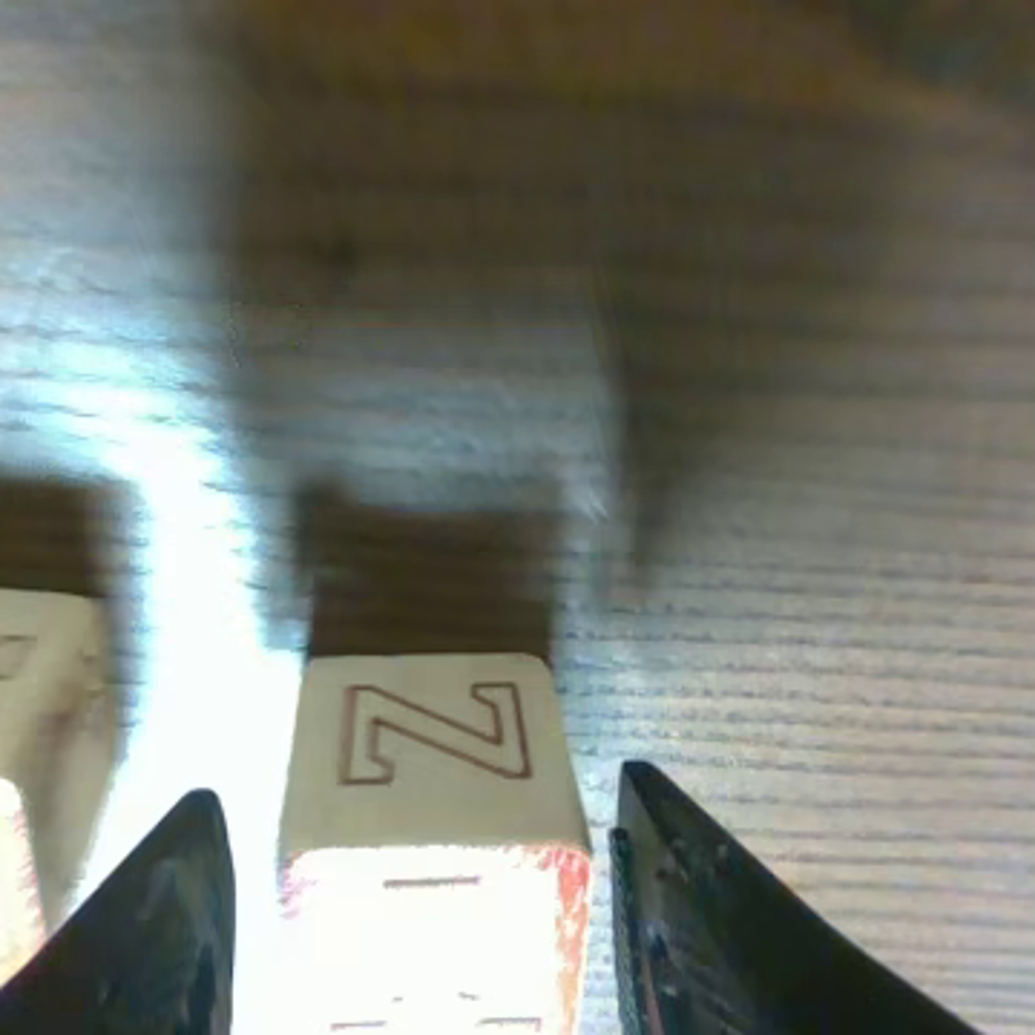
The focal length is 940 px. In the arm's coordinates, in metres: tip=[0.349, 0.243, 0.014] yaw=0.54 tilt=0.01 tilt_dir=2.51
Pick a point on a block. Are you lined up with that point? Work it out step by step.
Block: at (435, 838)
Where the gripper would land: (393, 855)
Gap right in the picture ~ 0.004 m
Gap up in the picture ~ 0.008 m
Picture right, in the arm's axes = (cos(yaw), sin(yaw)) = (cos(0.54), sin(0.54)) = (0.858, 0.514)
Picture up, in the arm's axes = (-sin(yaw), cos(yaw)) = (-0.514, 0.858)
Move = gap right * picture right + gap up * picture up = 0.004 * (0.858, 0.514) + 0.008 * (-0.514, 0.858) = (-0.001, 0.009) m
New position = tip + move = (0.349, 0.243) + (-0.001, 0.009) = (0.348, 0.252) m
Distance to move = sqrt((-0.001)**2 + 0.009**2) = 0.009 m
Lined up (within 0.02 m)? 0.009 < 0.02, so yes
